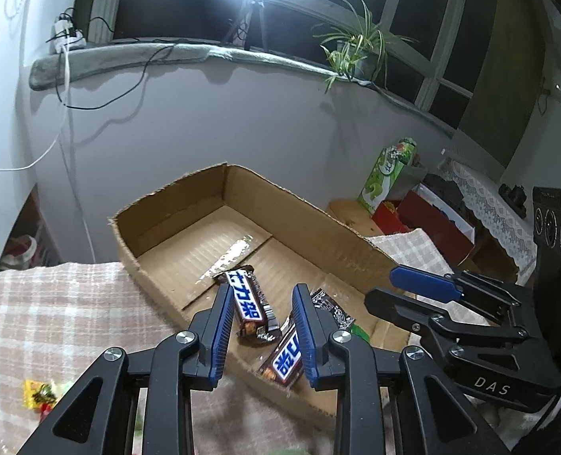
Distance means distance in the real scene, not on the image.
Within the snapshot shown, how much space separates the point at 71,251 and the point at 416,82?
2.404 metres

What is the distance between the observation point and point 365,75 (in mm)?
577

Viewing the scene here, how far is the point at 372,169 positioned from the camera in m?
0.871

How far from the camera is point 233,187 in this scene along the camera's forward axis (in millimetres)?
298

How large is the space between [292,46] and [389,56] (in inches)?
51.57

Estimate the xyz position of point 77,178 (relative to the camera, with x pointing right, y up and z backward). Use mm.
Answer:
(-511, 127, -450)

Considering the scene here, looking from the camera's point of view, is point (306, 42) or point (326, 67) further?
point (326, 67)

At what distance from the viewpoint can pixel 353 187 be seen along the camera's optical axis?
0.898 meters

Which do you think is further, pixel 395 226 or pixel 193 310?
pixel 395 226

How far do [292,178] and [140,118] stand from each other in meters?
0.473

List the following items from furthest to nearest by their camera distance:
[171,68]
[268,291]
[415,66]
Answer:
[415,66] → [171,68] → [268,291]

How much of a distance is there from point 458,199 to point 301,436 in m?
1.134

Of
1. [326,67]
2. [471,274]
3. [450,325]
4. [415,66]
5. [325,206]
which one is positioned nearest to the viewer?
[450,325]

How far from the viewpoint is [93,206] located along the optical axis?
1.698 feet

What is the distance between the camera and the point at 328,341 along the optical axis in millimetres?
78

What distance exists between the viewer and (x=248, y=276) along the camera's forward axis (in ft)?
0.713

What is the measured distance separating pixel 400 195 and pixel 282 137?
50.9cm

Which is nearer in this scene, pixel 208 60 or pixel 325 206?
pixel 208 60

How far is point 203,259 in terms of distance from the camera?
242 mm

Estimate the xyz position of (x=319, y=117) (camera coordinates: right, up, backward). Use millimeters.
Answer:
(112, 308, -630)

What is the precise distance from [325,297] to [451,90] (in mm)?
2209

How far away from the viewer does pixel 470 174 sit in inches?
35.94

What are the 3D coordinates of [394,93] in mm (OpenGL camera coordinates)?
(907, 1034, -1543)
